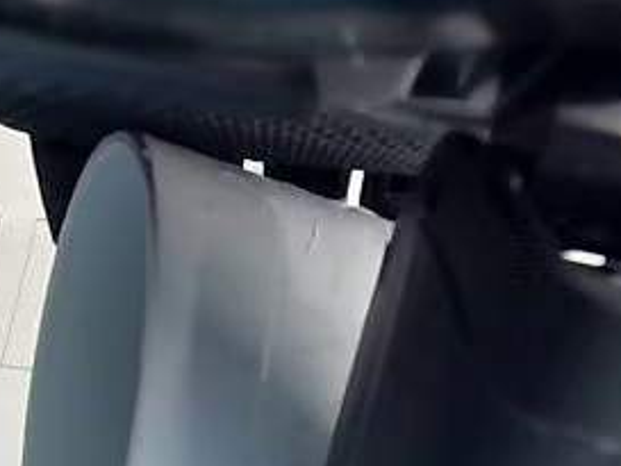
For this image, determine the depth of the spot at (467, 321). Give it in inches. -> roughly 2in
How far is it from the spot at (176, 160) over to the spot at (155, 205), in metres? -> roughly 0.01m
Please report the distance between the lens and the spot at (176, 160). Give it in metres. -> roughly 0.10m
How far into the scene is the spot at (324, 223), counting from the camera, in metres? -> roughly 0.10m
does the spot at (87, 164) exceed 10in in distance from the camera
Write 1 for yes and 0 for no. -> 0
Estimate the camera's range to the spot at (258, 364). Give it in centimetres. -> roughly 9cm
